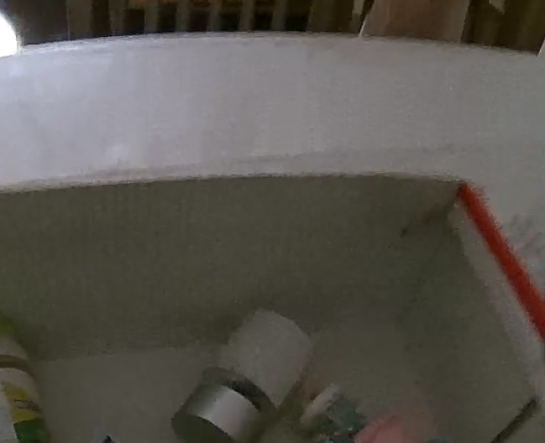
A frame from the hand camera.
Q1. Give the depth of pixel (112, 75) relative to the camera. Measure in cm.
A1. 49.7 cm

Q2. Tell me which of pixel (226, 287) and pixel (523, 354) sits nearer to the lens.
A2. pixel (523, 354)

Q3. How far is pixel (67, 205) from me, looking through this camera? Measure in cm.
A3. 23.7 cm

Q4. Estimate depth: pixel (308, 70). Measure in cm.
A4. 55.9 cm

